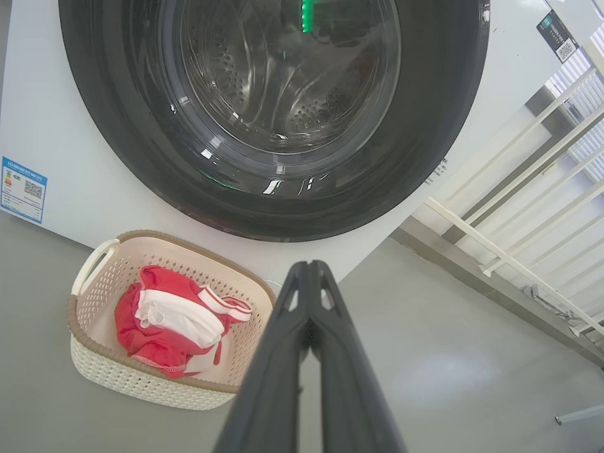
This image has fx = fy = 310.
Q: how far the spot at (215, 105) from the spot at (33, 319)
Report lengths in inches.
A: roughly 17.1 in
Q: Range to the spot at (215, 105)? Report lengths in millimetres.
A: roughly 474 mm
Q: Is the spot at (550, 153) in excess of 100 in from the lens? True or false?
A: false
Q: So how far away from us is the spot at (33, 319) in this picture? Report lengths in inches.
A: roughly 18.3 in
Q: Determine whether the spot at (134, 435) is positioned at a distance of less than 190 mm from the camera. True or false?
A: false
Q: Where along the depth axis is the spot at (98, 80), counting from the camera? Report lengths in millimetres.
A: roughly 377 mm
